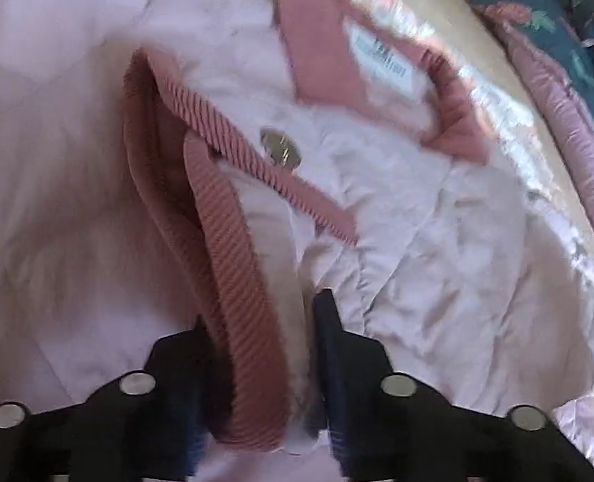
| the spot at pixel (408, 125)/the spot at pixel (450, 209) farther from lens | the spot at pixel (408, 125) |
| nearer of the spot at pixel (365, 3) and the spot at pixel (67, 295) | the spot at pixel (67, 295) |
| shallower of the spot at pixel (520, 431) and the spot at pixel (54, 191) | the spot at pixel (520, 431) |
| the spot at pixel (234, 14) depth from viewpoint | 8.9 inches |
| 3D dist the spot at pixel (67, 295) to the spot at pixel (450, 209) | 7.4 inches |
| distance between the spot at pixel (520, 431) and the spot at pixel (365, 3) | 19.0 inches |
